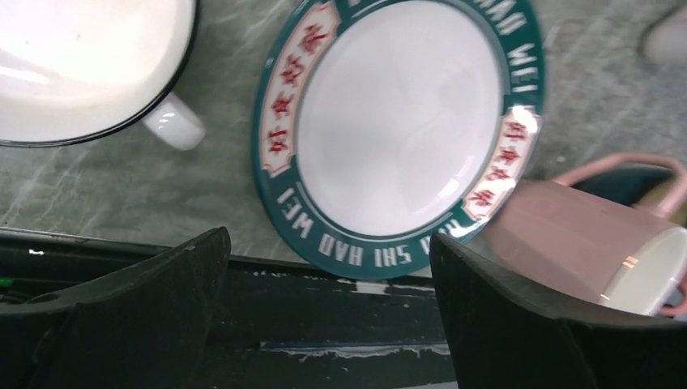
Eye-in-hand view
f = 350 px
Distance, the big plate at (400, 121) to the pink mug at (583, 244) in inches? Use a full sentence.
Measured in 3D, the distance from the big plate at (400, 121) to the pink mug at (583, 244) is 5.3 inches.

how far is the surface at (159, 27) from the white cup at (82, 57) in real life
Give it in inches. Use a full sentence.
The real-world distance between the white cup at (82, 57) and the surface at (159, 27) is approximately 1.3 inches.

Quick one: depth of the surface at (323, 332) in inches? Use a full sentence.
From the viewpoint of this photo, the surface at (323, 332) is 10.8 inches away.

